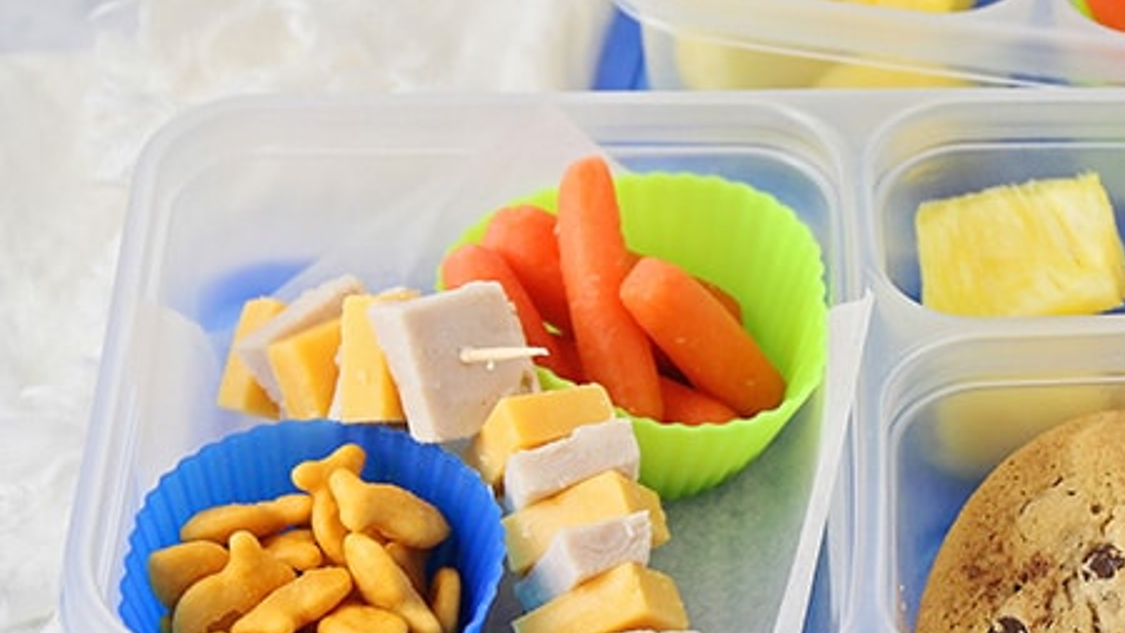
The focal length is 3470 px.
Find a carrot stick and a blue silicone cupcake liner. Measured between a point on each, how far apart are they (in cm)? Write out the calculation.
Carrot stick: pixel (601, 291), depth ≈ 63.5 cm
Blue silicone cupcake liner: pixel (271, 476), depth ≈ 62.3 cm
Gap across the image ≈ 6.7 cm
Depth gap = 63.5 - 62.3 = 1.2 cm
Distance = sqrt(gap across the image^2 + depth gap^2) = sqrt(6.7^2 + 1.2^2) = 6.8 cm
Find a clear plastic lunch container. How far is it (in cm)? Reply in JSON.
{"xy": [803, 499], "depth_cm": 64.3}
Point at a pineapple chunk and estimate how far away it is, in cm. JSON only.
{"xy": [1023, 251], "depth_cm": 66.0}
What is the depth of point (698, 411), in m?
0.643
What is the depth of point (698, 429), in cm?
62.7
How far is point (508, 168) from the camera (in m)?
0.671
